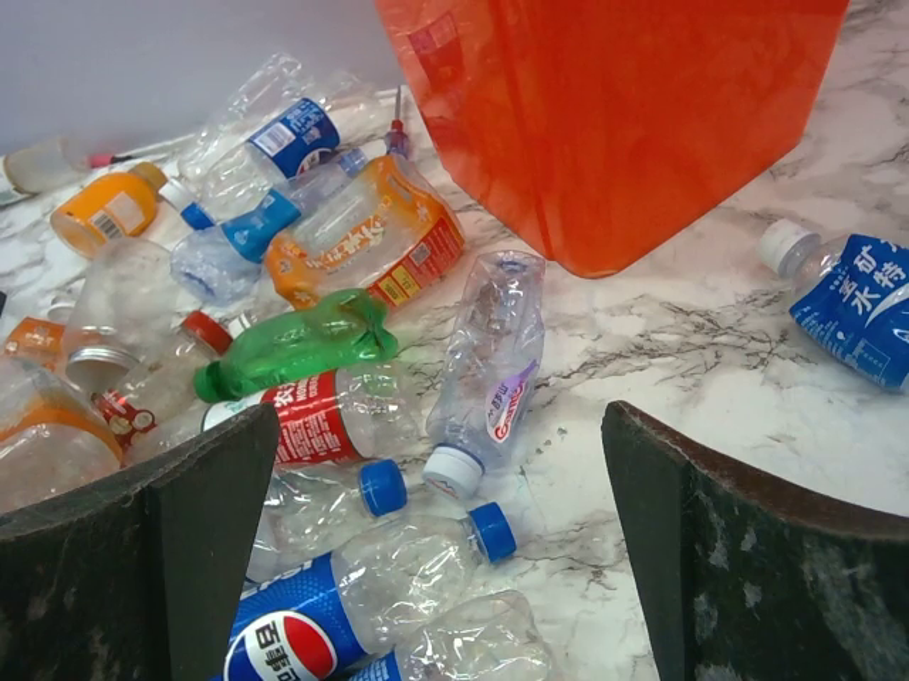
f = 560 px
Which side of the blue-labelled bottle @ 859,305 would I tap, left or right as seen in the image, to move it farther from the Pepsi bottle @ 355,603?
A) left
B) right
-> A
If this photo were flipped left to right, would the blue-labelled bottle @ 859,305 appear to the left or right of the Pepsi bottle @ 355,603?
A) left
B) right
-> A
